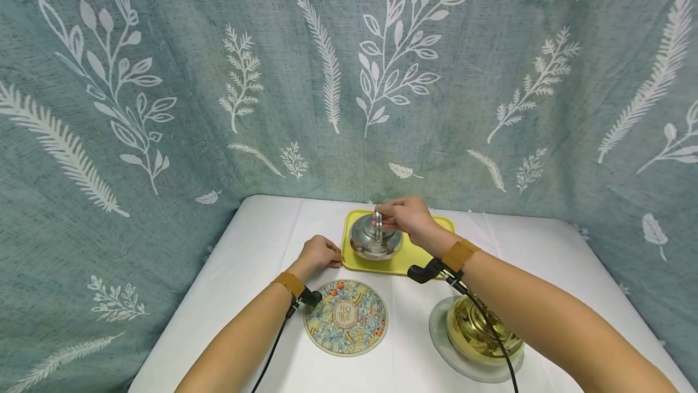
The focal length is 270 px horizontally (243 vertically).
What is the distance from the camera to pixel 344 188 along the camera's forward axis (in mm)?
823

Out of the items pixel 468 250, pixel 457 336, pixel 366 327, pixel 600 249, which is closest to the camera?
pixel 468 250

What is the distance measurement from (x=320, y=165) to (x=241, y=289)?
0.404m

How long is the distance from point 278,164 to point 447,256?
1.790 ft

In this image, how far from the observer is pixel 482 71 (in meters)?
0.520

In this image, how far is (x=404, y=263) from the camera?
2.218ft

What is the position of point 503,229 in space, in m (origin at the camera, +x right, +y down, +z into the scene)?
(0.472, 0.108, 0.784)

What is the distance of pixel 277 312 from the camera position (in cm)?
45.7

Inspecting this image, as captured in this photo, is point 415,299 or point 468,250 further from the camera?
point 415,299

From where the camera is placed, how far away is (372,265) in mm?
673

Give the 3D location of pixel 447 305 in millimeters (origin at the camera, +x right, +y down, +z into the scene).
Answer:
(230, 264, 583)

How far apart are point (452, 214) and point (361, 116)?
0.452m

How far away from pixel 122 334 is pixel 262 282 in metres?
0.265

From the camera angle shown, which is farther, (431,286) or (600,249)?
(600,249)

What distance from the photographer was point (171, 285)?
1.939 feet

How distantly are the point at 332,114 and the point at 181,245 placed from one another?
0.488 meters

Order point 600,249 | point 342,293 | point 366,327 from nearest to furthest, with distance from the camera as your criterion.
1. point 366,327
2. point 342,293
3. point 600,249

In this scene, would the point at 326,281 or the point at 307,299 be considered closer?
the point at 307,299

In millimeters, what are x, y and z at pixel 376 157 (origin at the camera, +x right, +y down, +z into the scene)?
(95, -112, 719)

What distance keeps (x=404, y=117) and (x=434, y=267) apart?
14.87 inches

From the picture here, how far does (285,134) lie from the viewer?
70.1 centimetres

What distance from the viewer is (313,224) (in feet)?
2.576

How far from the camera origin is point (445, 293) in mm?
620
